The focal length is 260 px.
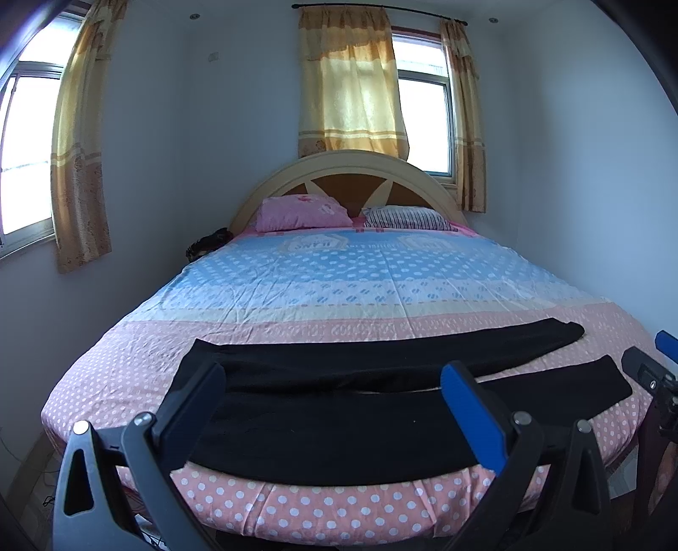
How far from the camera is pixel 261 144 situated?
5.843 ft

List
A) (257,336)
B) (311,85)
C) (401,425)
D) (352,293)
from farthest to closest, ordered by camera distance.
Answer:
1. (311,85)
2. (352,293)
3. (257,336)
4. (401,425)

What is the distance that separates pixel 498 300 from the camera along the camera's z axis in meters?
0.622

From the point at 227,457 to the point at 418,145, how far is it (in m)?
2.303

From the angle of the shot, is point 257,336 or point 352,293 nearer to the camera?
point 257,336

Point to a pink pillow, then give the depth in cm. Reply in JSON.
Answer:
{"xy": [300, 212], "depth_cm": 153.0}

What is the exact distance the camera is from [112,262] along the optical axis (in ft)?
3.756

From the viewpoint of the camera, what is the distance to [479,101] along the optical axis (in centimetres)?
146.8

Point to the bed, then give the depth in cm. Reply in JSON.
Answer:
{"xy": [339, 288], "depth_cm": 72.5}

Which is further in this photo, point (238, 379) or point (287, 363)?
point (287, 363)

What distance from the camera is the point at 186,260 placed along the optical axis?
2.039 metres

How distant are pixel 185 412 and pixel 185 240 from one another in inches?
93.39

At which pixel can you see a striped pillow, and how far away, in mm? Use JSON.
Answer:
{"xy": [407, 218], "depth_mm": 1628}

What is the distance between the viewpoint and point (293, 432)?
28.9cm

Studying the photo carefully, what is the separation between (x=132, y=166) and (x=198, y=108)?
86.2 cm

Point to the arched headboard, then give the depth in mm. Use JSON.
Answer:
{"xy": [351, 178], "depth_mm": 1829}

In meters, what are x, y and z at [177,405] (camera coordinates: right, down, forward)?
(-0.054, 0.040, 0.073)

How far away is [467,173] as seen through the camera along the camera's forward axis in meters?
1.739

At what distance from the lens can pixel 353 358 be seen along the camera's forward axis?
42.9 cm

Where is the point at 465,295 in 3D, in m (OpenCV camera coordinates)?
(0.376, 0.016, 0.657)

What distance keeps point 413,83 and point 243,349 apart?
2378 mm
